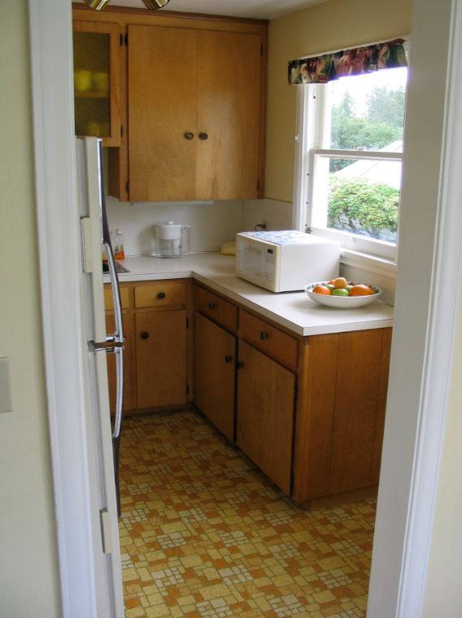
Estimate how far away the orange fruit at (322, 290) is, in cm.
318.0
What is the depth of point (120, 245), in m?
4.242
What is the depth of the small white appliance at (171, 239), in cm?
432.8
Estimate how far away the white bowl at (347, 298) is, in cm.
310.5
